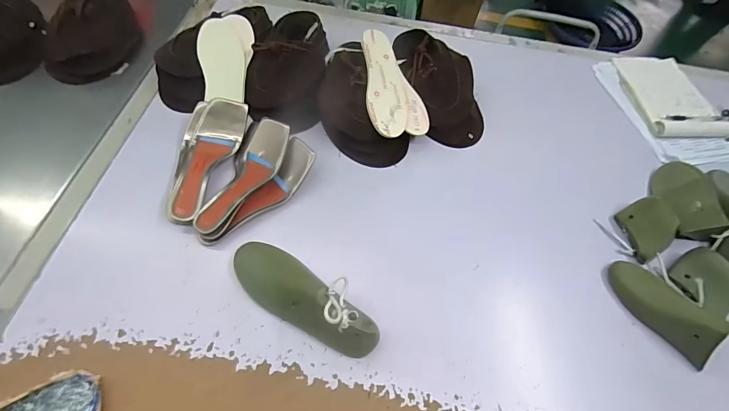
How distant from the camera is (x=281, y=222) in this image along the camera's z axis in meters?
0.637

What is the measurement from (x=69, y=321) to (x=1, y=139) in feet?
1.553

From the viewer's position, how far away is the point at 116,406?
1.573ft

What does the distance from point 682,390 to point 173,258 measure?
78.2 cm

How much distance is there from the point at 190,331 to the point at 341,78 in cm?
50.2

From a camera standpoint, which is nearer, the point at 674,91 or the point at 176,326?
the point at 176,326

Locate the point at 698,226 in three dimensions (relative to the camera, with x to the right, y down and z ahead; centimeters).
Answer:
(57.4, 3.6, 64.8)

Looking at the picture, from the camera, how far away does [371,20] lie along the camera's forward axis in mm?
953

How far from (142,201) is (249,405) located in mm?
383

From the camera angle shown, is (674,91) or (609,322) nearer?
(609,322)

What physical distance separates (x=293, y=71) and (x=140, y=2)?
65.6cm

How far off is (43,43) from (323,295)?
809 millimetres

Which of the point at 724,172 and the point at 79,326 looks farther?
the point at 724,172

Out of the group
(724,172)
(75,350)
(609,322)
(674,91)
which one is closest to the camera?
(75,350)

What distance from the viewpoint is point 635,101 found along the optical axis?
2.867 feet

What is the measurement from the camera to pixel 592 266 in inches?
24.41

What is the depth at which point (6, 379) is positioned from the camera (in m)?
0.492

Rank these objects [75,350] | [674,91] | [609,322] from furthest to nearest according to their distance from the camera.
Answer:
1. [674,91]
2. [609,322]
3. [75,350]

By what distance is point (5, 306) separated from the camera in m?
0.532

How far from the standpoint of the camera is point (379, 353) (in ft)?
1.778

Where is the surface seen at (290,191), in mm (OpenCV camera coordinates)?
(-129, -25, 657)

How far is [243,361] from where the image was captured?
0.524 metres

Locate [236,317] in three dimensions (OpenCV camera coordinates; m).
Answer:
(-0.189, 0.165, 0.555)
